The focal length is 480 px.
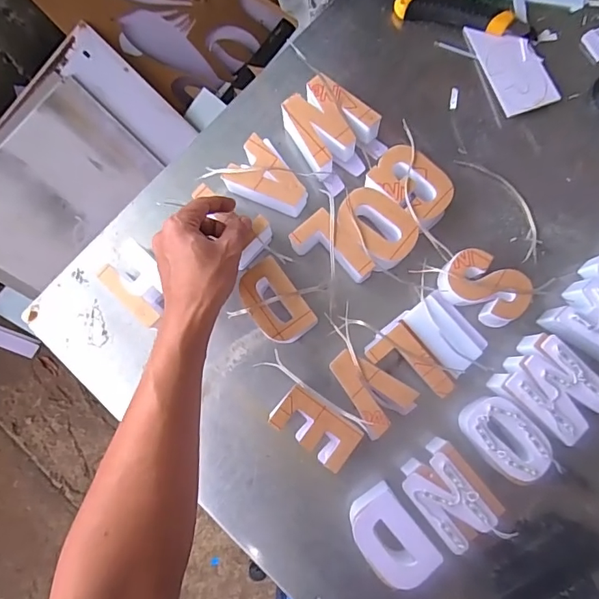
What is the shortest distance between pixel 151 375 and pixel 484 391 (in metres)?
0.343

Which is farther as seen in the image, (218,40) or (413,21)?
(218,40)

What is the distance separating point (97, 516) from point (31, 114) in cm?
104.6

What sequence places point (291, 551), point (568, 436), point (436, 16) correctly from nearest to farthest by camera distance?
point (568, 436)
point (291, 551)
point (436, 16)

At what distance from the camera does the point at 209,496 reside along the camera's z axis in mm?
502

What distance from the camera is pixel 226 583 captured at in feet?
3.913

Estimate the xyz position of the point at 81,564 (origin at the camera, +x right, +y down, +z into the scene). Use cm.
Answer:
(-13.6, 16.5, 30.1)

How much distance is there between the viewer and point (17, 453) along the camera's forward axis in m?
1.279

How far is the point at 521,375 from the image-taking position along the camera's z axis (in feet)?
1.529

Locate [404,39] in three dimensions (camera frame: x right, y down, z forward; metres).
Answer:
(0.127, -0.313, 0.584)

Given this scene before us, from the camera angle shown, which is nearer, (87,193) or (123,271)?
(123,271)

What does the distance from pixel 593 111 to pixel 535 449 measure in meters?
0.393

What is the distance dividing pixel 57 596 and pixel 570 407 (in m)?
0.447

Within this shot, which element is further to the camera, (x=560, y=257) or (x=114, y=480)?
(x=560, y=257)

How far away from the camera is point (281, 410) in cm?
47.3

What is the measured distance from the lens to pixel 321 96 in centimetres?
51.8

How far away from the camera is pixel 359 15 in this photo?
0.591 m

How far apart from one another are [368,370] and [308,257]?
0.146 m

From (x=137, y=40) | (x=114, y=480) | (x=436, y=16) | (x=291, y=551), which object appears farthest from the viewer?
(x=137, y=40)

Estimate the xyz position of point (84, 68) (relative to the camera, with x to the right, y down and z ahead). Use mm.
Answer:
(-489, -525, 1103)

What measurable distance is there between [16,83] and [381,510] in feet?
3.965

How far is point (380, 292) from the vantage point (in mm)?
520

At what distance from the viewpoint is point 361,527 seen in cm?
45.2
